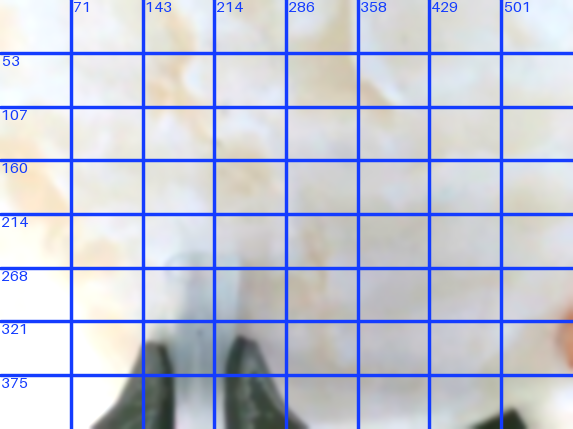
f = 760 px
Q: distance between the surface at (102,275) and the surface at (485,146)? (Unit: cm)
approx. 7.3 centimeters
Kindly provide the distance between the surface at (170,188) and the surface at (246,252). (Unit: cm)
approx. 1.9 centimeters
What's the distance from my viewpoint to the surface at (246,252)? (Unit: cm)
approx. 14.1 centimeters
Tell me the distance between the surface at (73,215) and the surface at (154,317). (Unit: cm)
approx. 2.6 centimeters
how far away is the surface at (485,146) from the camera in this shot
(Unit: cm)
approx. 14.0 centimeters
